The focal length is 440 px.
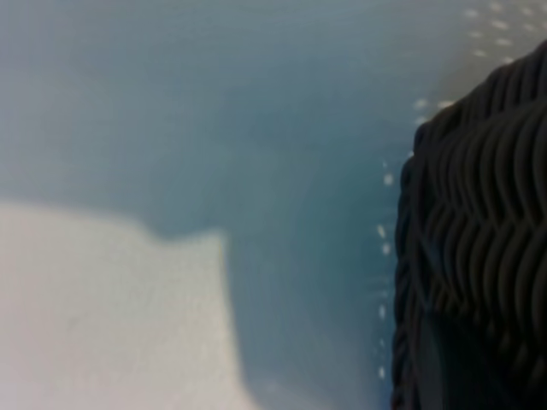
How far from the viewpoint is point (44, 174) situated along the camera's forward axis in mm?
157

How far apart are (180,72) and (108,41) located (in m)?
0.027

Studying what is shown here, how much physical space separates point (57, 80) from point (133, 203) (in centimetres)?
5.0

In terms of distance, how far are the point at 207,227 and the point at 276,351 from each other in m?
0.064

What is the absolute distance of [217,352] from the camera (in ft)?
0.609

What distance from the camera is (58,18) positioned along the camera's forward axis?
0.153 metres

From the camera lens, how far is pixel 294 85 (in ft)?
0.591

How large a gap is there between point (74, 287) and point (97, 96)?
71 mm

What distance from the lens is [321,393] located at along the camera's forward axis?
202 mm

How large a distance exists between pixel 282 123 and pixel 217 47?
3.9cm

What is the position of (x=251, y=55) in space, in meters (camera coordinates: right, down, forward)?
(-0.011, -0.054, 0.174)

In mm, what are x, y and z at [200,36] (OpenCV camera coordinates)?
(-30, -60, 168)

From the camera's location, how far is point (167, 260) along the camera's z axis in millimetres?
174

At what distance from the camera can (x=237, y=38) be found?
0.564ft

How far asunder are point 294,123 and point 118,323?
10.5cm

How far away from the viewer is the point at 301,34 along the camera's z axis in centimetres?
17.9

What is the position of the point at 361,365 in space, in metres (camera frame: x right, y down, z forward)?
(0.038, 0.080, 0.206)

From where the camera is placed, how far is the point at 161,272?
0.571 ft
